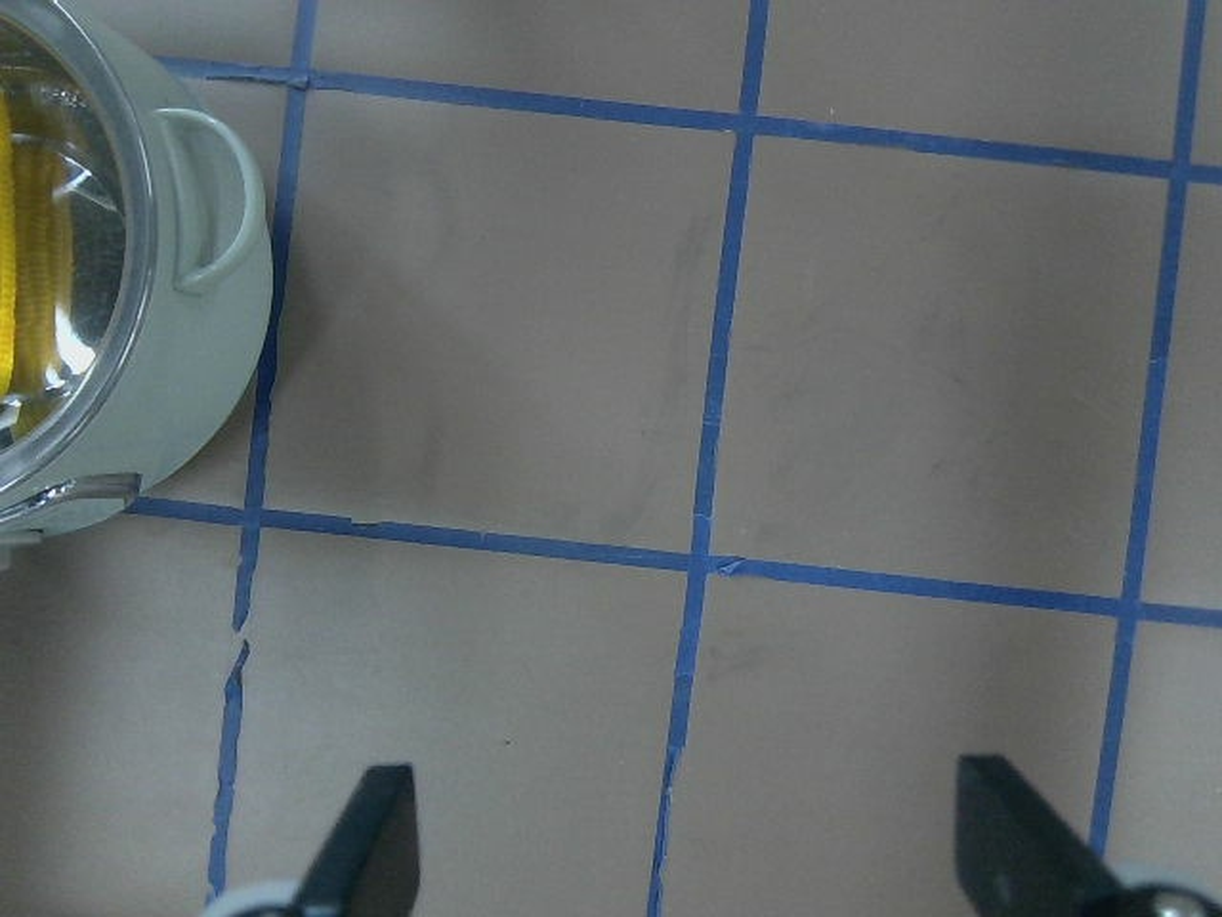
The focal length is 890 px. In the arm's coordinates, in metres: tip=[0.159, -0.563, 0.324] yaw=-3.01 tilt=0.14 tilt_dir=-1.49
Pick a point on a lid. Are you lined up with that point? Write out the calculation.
Lid: pixel (69, 138)
Where the gripper would land: (639, 587)
Offset right in the image ≈ -0.275 m
Offset up in the image ≈ 0.232 m
Image right, in the arm's axes = (cos(yaw), sin(yaw)) = (cos(-3.01), sin(-3.01)) = (-0.991, -0.131)
Image up, in the arm's axes = (-sin(yaw), cos(yaw)) = (0.131, -0.991)
Move = offset right · image right + offset up · image up = -0.275 · (-0.991, -0.131) + 0.232 · (0.131, -0.991) = (0.303, -0.194) m
New position = tip + move = (0.159, -0.563) + (0.303, -0.194) = (0.462, -0.757) m
Length of the move = √(0.303² + (-0.194)²) = 0.360 m
Lined up (within 0.02 m)? 0.360 ≥ 0.02, so no
